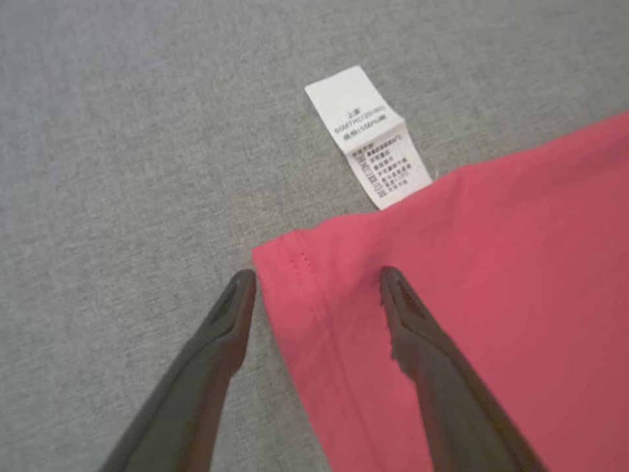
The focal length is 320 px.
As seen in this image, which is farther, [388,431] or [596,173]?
[596,173]

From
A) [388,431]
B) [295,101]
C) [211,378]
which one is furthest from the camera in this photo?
[295,101]

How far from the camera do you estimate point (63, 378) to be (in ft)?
0.34

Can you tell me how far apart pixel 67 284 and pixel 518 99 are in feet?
0.62

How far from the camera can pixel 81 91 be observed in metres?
0.12

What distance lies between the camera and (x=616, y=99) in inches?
5.43

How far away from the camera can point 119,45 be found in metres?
0.13

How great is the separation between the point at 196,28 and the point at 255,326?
122 millimetres

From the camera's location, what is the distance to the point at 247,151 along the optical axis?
0.402ft

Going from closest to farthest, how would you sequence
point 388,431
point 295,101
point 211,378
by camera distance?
1. point 211,378
2. point 388,431
3. point 295,101

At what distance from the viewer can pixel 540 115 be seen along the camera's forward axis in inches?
5.24

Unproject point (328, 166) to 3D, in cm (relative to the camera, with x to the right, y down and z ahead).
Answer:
(0.5, -2.6, 12.3)

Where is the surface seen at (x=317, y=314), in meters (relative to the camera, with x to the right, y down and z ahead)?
(0.001, 0.027, 0.109)

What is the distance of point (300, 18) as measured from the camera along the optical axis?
0.444 ft

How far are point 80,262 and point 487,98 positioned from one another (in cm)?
17.0

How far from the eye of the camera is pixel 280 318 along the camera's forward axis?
110 mm

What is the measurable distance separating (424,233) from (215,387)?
0.09 m

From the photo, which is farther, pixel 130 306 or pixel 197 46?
pixel 197 46

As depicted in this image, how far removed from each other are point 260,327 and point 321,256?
33mm

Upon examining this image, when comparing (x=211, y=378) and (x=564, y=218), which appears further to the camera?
(x=564, y=218)

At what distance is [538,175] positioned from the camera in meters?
0.12

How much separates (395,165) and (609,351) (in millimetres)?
109

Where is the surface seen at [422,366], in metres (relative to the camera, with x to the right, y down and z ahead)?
(0.026, 0.031, 0.074)
